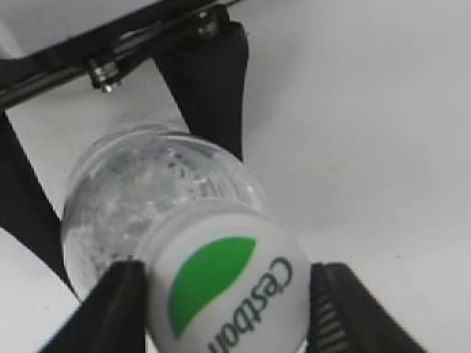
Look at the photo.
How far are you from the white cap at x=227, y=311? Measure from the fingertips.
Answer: Roughly 1.3 centimetres.
